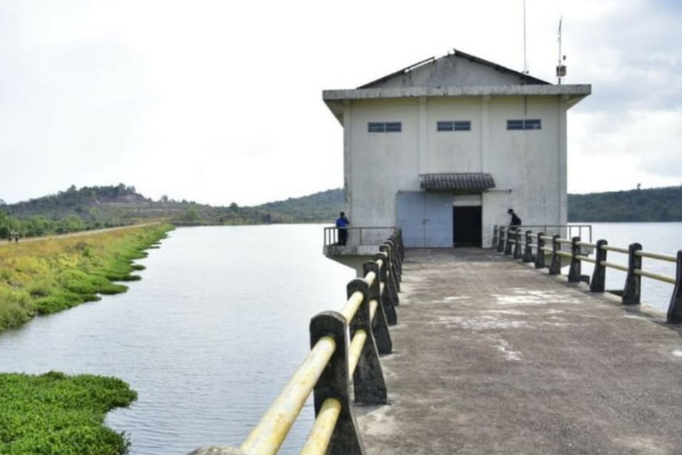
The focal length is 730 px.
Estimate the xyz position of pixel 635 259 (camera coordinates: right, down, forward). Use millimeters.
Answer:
(4986, 537, 12272)

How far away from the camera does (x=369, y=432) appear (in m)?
5.18

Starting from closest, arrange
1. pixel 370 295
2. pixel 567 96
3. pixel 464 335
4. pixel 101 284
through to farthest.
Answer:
pixel 370 295 < pixel 464 335 < pixel 567 96 < pixel 101 284

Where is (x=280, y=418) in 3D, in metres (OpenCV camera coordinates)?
(-0.23, 0.71, 2.73)

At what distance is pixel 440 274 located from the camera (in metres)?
17.5

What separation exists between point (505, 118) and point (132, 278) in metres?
26.3

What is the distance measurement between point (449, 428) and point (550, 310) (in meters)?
6.58

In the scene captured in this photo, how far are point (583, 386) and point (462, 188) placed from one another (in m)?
21.0

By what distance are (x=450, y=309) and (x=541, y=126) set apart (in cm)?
1855

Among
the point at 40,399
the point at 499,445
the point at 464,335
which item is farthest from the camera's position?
the point at 40,399

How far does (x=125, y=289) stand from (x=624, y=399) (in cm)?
3507

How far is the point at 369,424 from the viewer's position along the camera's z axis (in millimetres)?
5382

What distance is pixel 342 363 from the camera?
157 inches

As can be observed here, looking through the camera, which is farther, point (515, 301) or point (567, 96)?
point (567, 96)

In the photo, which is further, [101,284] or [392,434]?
[101,284]

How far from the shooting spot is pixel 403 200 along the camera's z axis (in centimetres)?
2827

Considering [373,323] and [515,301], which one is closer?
[373,323]

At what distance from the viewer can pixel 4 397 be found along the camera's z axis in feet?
45.7

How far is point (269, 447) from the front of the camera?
2.46 meters

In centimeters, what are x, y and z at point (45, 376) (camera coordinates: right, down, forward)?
(-650, 328, 1622)

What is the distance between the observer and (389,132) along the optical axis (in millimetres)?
28400

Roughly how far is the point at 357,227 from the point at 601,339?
19118 millimetres

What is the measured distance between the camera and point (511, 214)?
2790 centimetres
